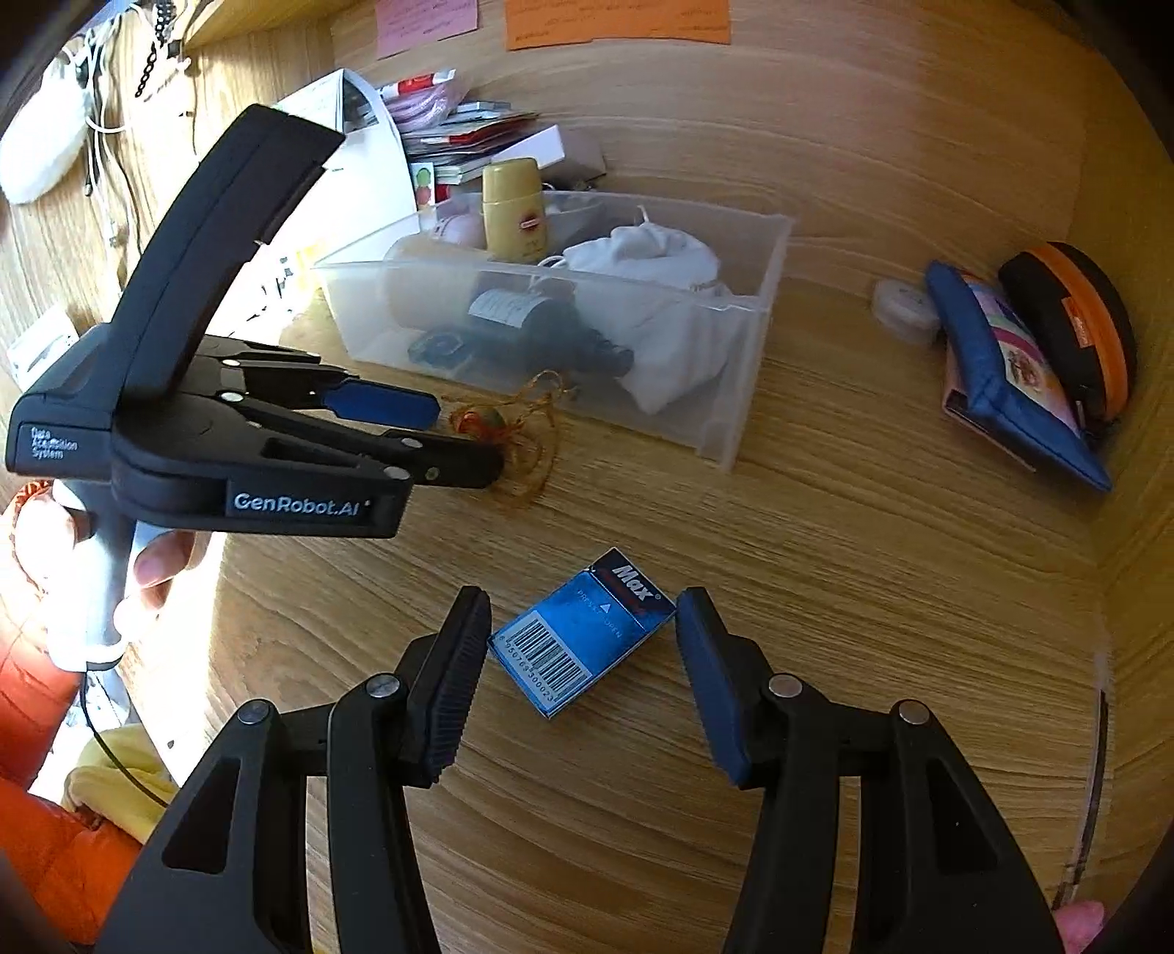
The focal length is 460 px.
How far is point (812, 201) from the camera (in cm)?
28.1
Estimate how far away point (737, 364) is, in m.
0.150
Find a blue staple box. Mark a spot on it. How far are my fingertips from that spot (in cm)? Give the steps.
Where the fingertips would meet: pixel (584, 613), depth ≈ 12.9 cm
Blue staple box: pixel (584, 632), depth ≈ 11.6 cm
Forward = object depth - fingertip depth = 11.6 - 12.9 = -1.3 cm
Right of the fingertips ≈ 0.0 cm
Down from the fingertips ≈ 0.1 cm
Distance = √(forward² + right² + down²) = √((-1.3)² + 0.0² + 0.1²) = 1.3 cm
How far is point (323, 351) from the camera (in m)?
0.286
